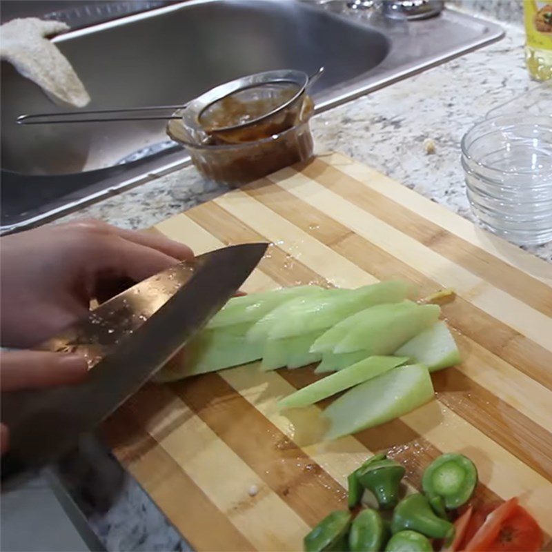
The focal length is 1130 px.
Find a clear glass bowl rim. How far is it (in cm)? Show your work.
Pixel: (241, 143)
Edge pixels: (171, 138), (308, 124)
Size in pixels = sqrt((308 - 171)**2 + (138 - 124)**2) = 138 px
Real size ~ 10.3 cm
Depth = focal length * real size / size in pixels = 1130 * 10.3 / 138 = 84.3 cm
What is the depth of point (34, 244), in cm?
70.4
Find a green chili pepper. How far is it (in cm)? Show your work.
Pixel: (420, 518)
Edge pixels: (395, 508), (453, 533)
Size in pixels = sqrt((453 - 395)**2 + (533 - 508)**2) = 63 px
Real size ~ 3.3 cm
Depth = focal length * real size / size in pixels = 1130 * 3.3 / 63 = 59.2 cm
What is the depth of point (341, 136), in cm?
90.0
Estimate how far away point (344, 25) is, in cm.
111.5
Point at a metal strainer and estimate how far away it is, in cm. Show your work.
Pixel: (212, 102)
Edge pixels: (19, 123), (321, 73)
Size in pixels = sqrt((321 - 19)**2 + (123 - 73)**2) = 306 px
Real size ~ 24.3 cm
Depth = focal length * real size / size in pixels = 1130 * 24.3 / 306 = 89.7 cm
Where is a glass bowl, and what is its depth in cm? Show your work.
Pixel: (246, 152)
Edge pixels: (190, 154), (312, 149)
Size in pixels = sqrt((312 - 190)**2 + (154 - 149)**2) = 122 px
Real size ~ 9.3 cm
Depth = focal length * real size / size in pixels = 1130 * 9.3 / 122 = 86.1 cm
